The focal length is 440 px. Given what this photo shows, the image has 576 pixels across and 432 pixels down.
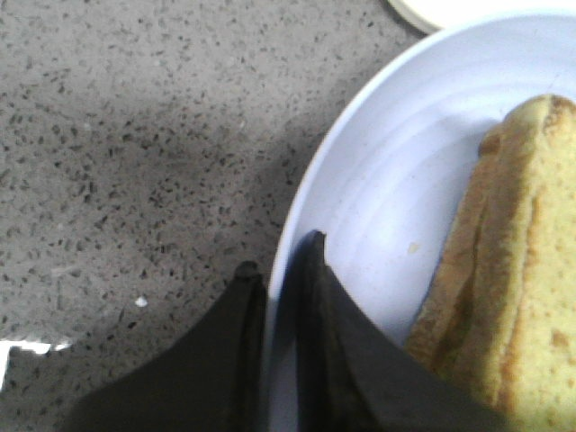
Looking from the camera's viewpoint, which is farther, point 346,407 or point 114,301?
point 114,301

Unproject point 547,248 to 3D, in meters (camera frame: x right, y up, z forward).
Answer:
(0.070, -0.014, 0.121)

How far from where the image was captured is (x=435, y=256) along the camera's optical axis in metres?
0.159

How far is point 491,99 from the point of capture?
0.168m

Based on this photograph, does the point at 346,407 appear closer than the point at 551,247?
Yes

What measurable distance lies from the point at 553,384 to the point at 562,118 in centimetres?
7.3

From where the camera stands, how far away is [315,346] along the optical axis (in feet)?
0.303

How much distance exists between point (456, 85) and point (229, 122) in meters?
0.083

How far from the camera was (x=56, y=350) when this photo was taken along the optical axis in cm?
12.5

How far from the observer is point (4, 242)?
12.7cm

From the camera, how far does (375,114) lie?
0.143 metres

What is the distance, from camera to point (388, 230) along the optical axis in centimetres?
15.6

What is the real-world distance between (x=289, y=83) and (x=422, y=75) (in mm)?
45

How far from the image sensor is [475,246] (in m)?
0.139

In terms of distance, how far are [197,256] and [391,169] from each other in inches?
2.91

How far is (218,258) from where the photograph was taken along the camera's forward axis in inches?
5.46

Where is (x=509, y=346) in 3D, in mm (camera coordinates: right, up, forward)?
(55, -37, 111)

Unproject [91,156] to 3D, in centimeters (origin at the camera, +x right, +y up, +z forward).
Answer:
(-6.0, 1.2, 13.5)

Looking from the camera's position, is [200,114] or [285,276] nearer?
[285,276]

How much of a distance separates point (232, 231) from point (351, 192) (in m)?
0.042

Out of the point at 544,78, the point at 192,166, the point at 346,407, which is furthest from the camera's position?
the point at 544,78

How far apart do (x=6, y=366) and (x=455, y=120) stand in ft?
0.540

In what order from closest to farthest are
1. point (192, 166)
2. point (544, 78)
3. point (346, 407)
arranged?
point (346, 407), point (192, 166), point (544, 78)
